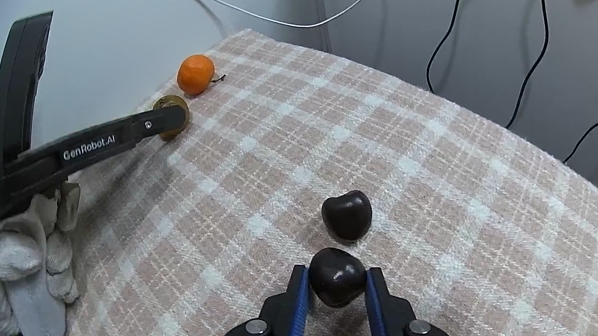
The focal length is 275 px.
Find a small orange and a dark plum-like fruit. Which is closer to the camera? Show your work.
Small orange: at (195, 75), depth: about 19.6 cm
Dark plum-like fruit: at (337, 284), depth: about 11.2 cm
Compare the depths: 11.2 < 19.6
Closer to the camera: dark plum-like fruit
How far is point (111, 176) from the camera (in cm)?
18.1
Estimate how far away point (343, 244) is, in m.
0.139
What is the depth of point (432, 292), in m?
0.123
